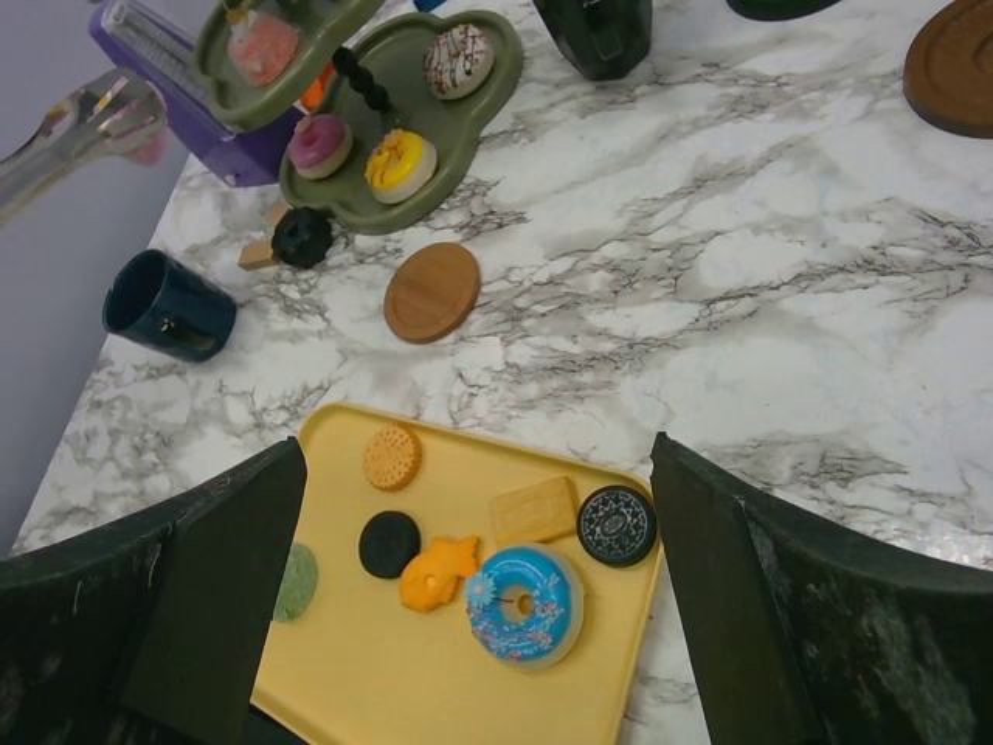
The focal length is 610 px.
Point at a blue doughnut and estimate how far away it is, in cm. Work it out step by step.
Pixel: (532, 637)
Edges: (523, 545), (523, 665)
Size in the image = 665 - 545 = 120 px
Physical size: about 6.3 cm
Distance from the camera = focal length * physical size / size in the image = 610 * 6.3 / 120 = 32.0 cm
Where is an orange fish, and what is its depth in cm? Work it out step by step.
Pixel: (429, 581)
Edges: (406, 606), (476, 536)
Size in the image = sqrt((476 - 406)^2 + (606 - 536)^2) = 99 px
Physical size: about 6.3 cm
Distance from the camera = focal length * physical size / size in the image = 610 * 6.3 / 99 = 38.8 cm
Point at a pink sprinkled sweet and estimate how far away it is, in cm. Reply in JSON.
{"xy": [318, 148], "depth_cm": 60.8}
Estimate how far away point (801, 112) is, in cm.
40.8
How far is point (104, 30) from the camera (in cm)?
54.5
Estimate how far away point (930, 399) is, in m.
0.311
